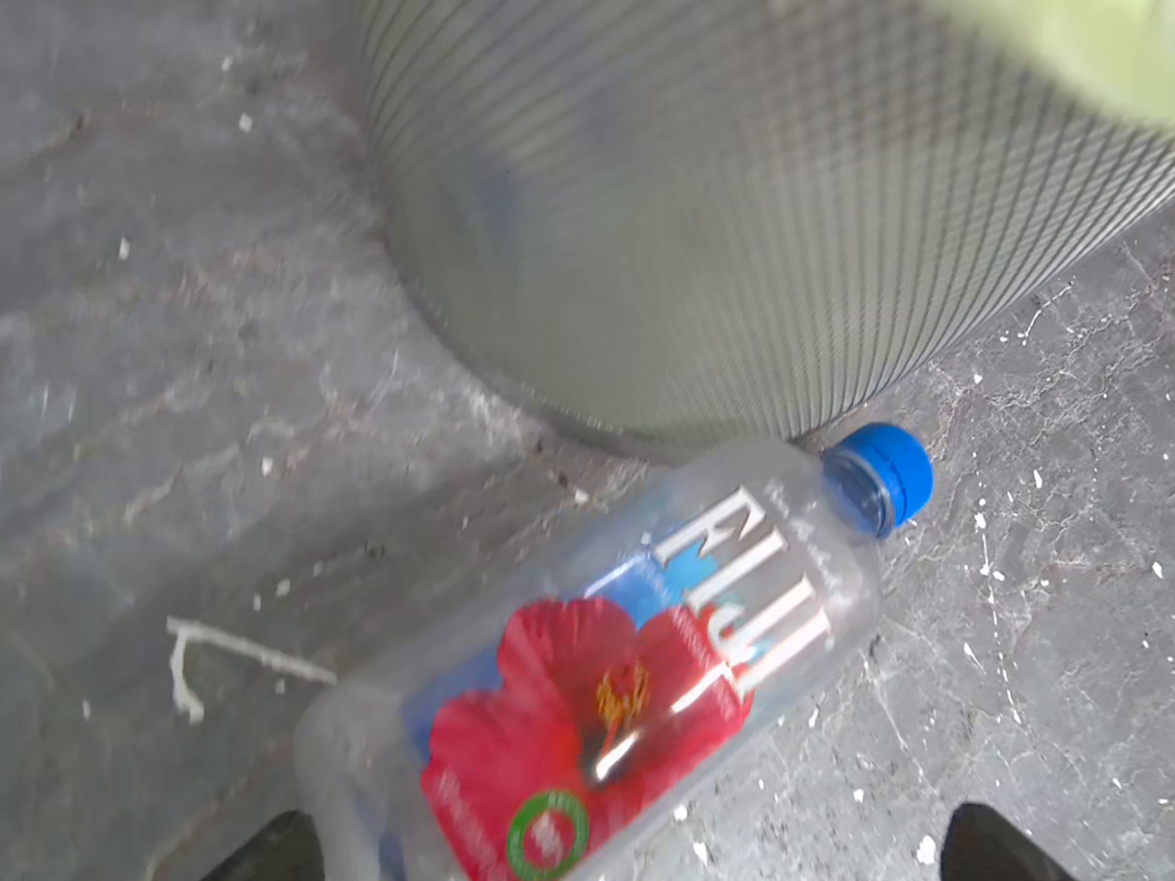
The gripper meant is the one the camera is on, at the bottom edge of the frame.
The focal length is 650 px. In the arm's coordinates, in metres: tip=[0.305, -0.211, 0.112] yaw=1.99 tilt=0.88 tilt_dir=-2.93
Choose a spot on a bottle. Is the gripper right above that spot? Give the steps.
Bottle: at (593, 697)
Spot straight below the gripper: (592, 837)
Error right in the image ≈ -0.001 m
Error up in the image ≈ 0.023 m
Image right, in the arm's axes = (cos(yaw), sin(yaw)) = (cos(1.99), sin(1.99)) = (-0.407, 0.913)
Image up, in the arm's axes = (-sin(yaw), cos(yaw)) = (-0.913, -0.407)
Move = error right * image right + error up * image up = -0.001 * (-0.407, 0.913) + 0.023 * (-0.913, -0.407) = (-0.021, -0.010) m
Goal = tip + move = (0.305, -0.211) + (-0.021, -0.010) = (0.284, -0.221) m
Distance to move = sqrt((-0.021)^2 + (-0.010)^2) = 0.023 m
Lined up (within 0.02 m)? 0.023 >= 0.02, so no
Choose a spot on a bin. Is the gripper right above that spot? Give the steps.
Bin: at (715, 231)
Spot straight below the gripper: (592, 837)
Error right in the image ≈ 0.013 m
Error up in the image ≈ 0.100 m
Image right, in the arm's axes = (cos(yaw), sin(yaw)) = (cos(1.99), sin(1.99)) = (-0.407, 0.913)
Image up, in the arm's axes = (-sin(yaw), cos(yaw)) = (-0.913, -0.407)
Move = error right * image right + error up * image up = 0.013 * (-0.407, 0.913) + 0.100 * (-0.913, -0.407) = (-0.097, -0.029) m
Goal = tip + move = (0.305, -0.211) + (-0.097, -0.029) = (0.208, -0.240) m
Distance to move = sqrt((-0.097)^2 + (-0.029)^2) = 0.101 m
Lined up (within 0.02 m)? 0.101 >= 0.02, so no
